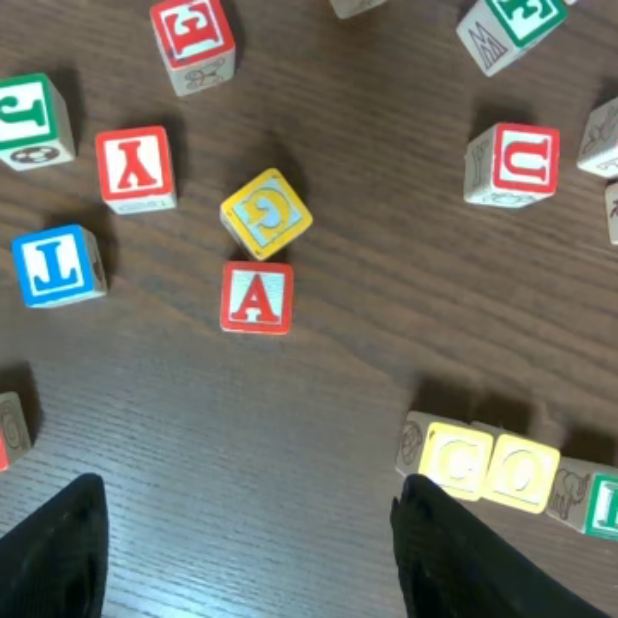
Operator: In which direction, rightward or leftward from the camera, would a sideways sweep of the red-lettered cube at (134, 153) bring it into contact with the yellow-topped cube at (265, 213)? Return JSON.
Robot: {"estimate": "rightward"}
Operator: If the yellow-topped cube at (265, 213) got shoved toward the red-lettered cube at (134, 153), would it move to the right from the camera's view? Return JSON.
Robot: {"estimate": "no"}
